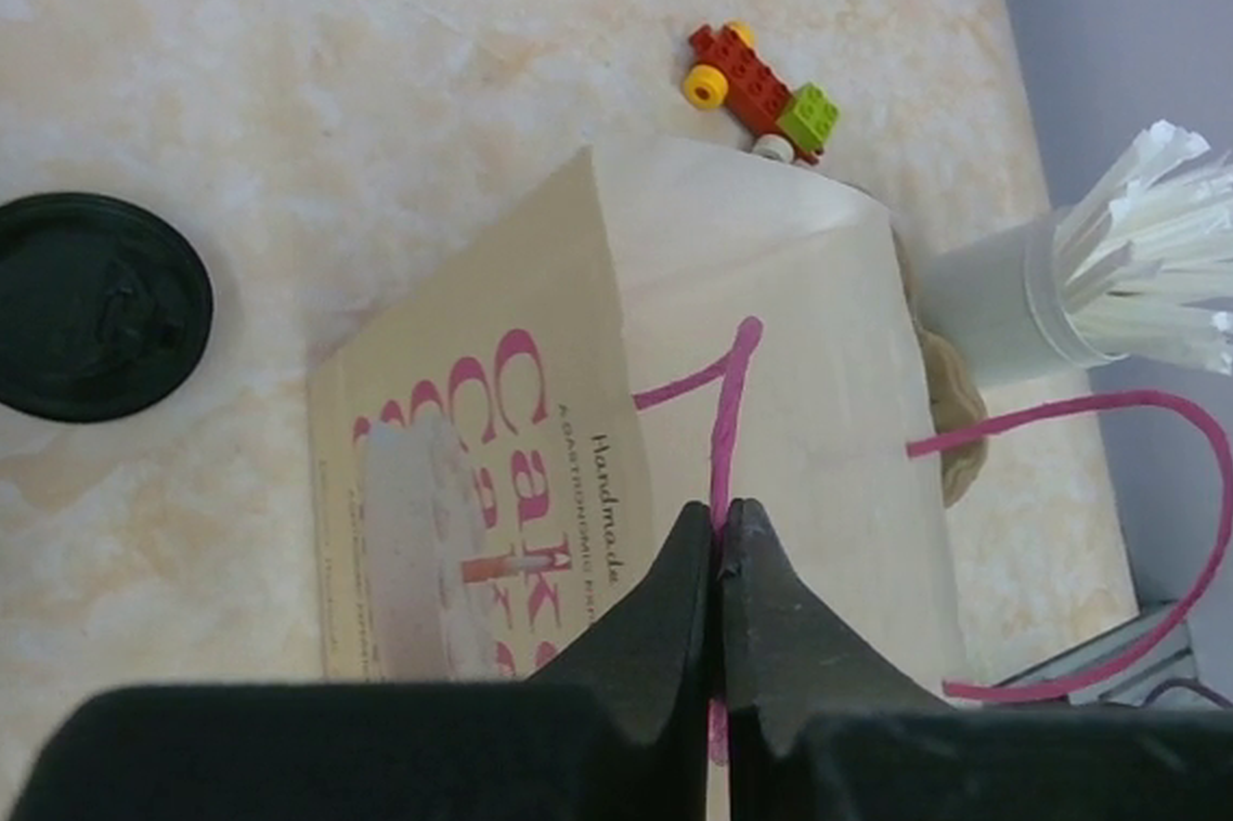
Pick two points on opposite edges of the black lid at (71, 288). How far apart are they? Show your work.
True span ≈ 9.2 cm
Edge pixels: (71, 193), (71, 421)
Span in pixels = 421 − 193 = 228 px
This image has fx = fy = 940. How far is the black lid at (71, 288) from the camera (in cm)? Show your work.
Distance from the camera = focal length × true span / span in pixels = 940 × 9.2 / 228 = 37.9 cm
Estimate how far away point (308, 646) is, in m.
0.426
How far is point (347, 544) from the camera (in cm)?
39.8
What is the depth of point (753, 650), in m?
0.086
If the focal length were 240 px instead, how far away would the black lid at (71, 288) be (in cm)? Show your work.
Distance from the camera = focal length × true span / span in pixels = 240 × 9.2 / 228 = 9.7 cm
